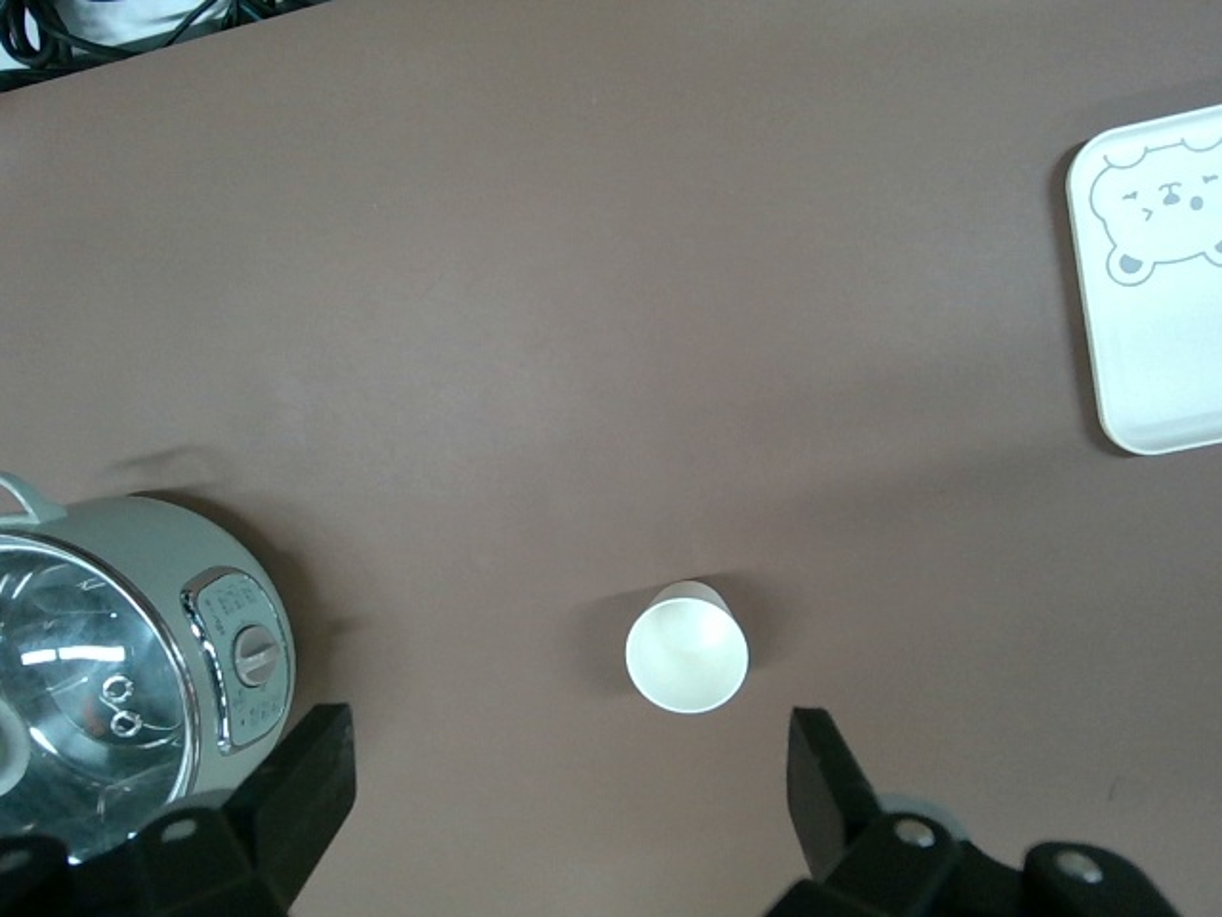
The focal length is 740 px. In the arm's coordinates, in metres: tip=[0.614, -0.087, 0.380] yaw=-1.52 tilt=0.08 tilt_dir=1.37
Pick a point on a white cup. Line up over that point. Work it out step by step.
White cup: at (684, 650)
Going straight down, the gripper lands at: (645, 514)
Gap right in the picture ≈ 0.027 m
Gap up in the picture ≈ -0.081 m
Picture right, in the arm's axes = (cos(yaw), sin(yaw)) = (cos(-1.52), sin(-1.52)) = (0.051, -0.999)
Picture up, in the arm's axes = (-sin(yaw), cos(yaw)) = (0.999, 0.051)
Move = gap right · picture right + gap up · picture up = 0.027 · (0.051, -0.999) + (-0.081) · (0.999, 0.051) = (-0.080, -0.031) m
Goal = tip + move = (0.614, -0.087) + (-0.080, -0.031) = (0.534, -0.118) m
Length of the move = √((-0.080)² + (-0.031)²) = 0.086 m
Lined up before the move (within 0.02 m)? 0.086 ≥ 0.02, so no
